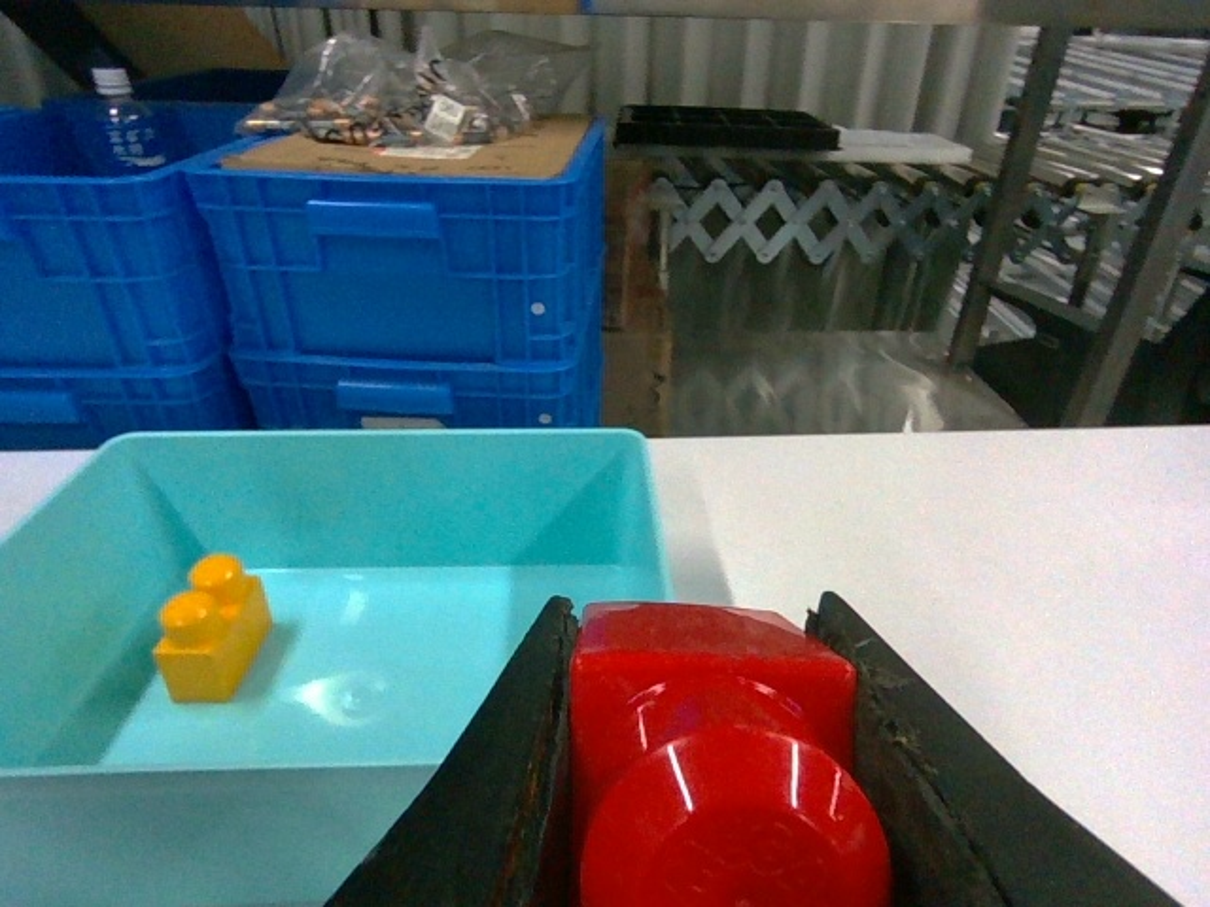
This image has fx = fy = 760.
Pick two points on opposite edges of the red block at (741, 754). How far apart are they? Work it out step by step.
Actual size ≈ 2.9 cm
Edge pixels: (573, 754), (851, 754)
Apparent size = 851 - 573 = 278 px
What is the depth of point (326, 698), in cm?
40.3
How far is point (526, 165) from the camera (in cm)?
70.8
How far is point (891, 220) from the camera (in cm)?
154.7
